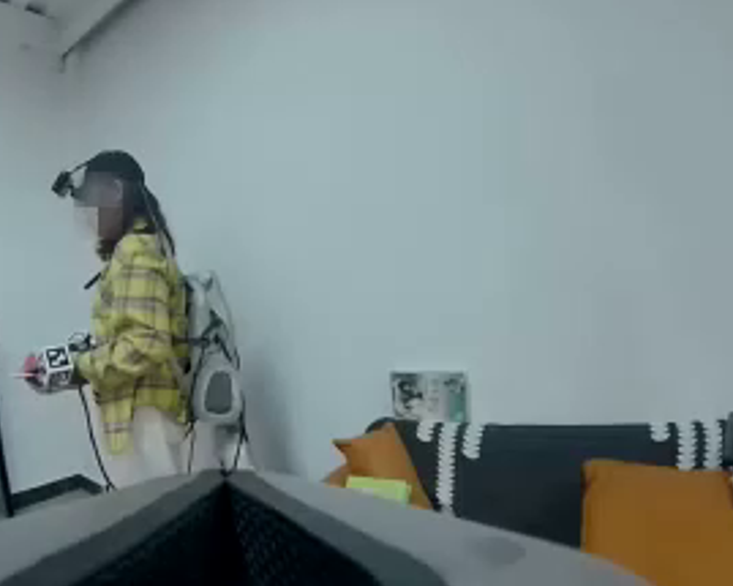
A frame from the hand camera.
- Which is the closer of the two, the spot at pixel <489, 464> or the yellow plaid shirt at <134, 328>?
= yellow plaid shirt at <134, 328>
- How far is the spot at pixel <55, 224> from me, looking through this camera? In cm, please.
= 185.3
- Estimate depth: the spot at pixel <192, 320>. In cm, please.
= 106.5
- how far away is the spot at pixel <232, 377> from the camera in this shot
In cm, please.
= 107.0
- Roughly how far is the yellow plaid shirt at <134, 328> from the spot at pixel <570, 243> in the actual scene? In cm, please.
= 111.3
- depth check: the spot at pixel <260, 205> vs the spot at pixel <570, 243>, which is farther
= spot at pixel <260, 205>
- dist the spot at pixel <232, 377> to the spot at pixel <260, 205>? In cm, please.
= 66.9
- Could you work out the distance between the spot at pixel <358, 208> and the spot at pixel <55, 224>? In cm, please.
= 179.3
